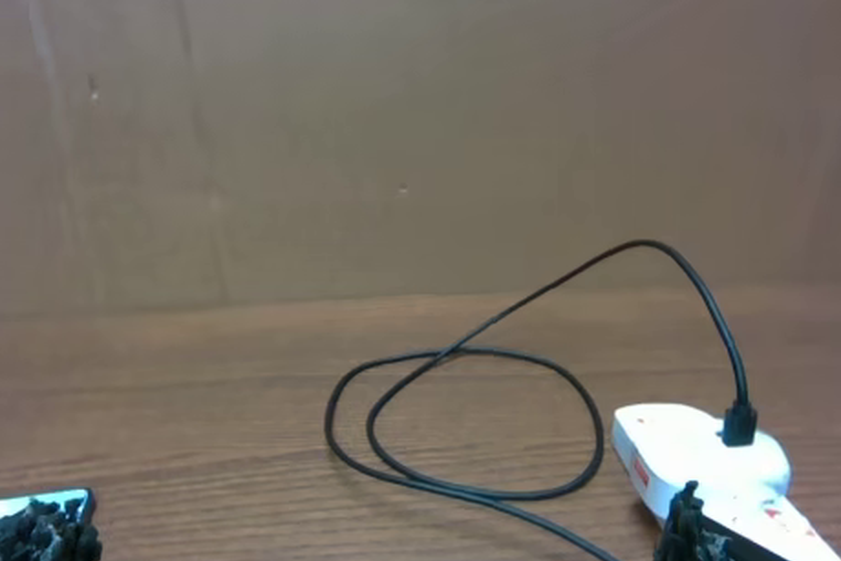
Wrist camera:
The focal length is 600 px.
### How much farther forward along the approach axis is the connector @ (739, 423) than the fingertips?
17 centimeters

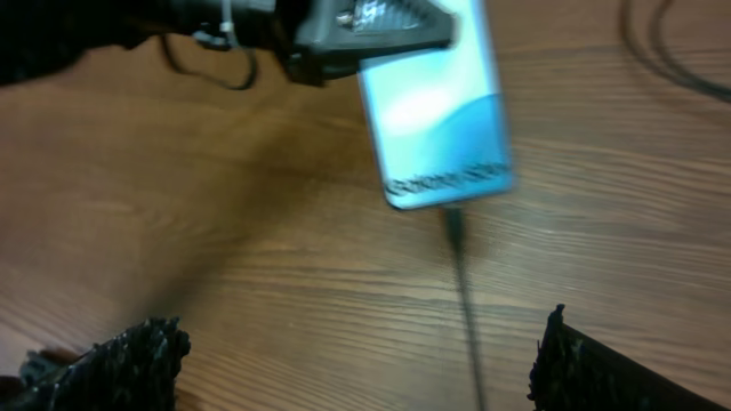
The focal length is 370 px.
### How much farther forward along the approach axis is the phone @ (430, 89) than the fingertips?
15 centimeters

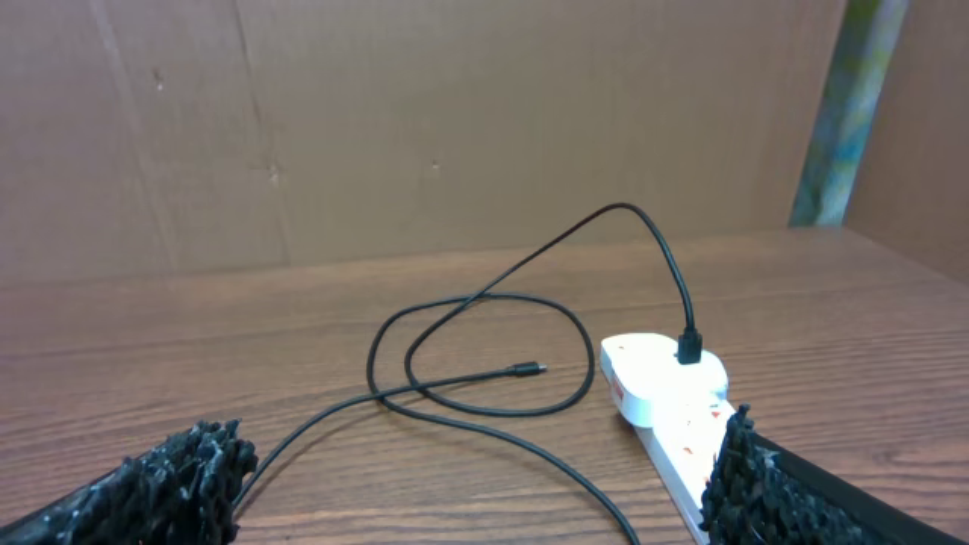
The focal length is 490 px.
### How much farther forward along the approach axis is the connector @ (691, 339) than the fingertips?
19 centimeters

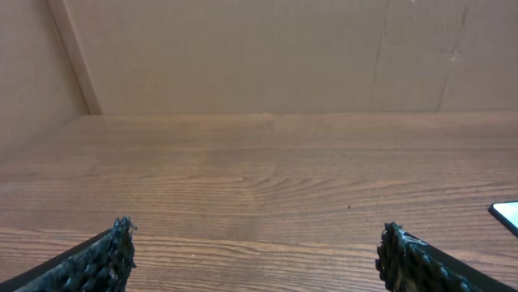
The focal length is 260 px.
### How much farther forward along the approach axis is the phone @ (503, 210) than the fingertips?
17 centimeters

